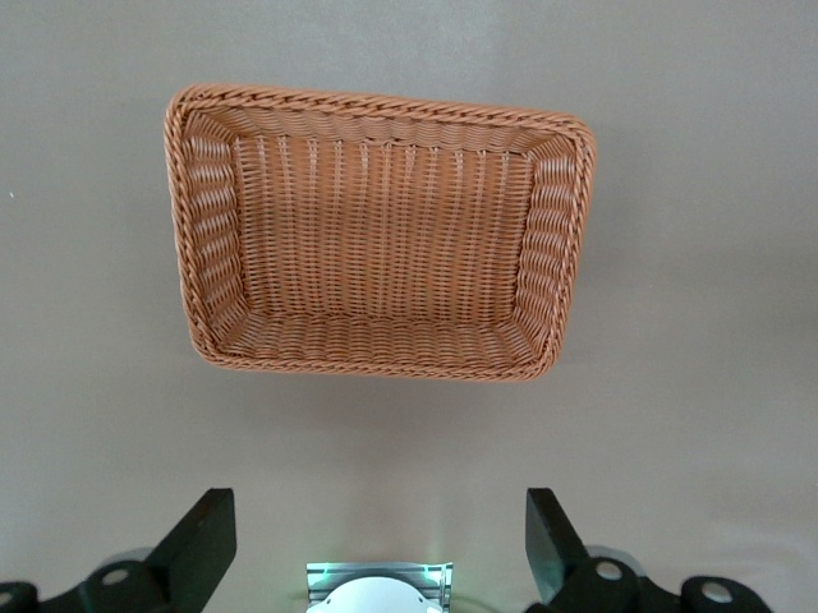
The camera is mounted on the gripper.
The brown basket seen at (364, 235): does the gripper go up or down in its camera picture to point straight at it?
up

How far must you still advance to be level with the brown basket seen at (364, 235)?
approximately 12.6 in

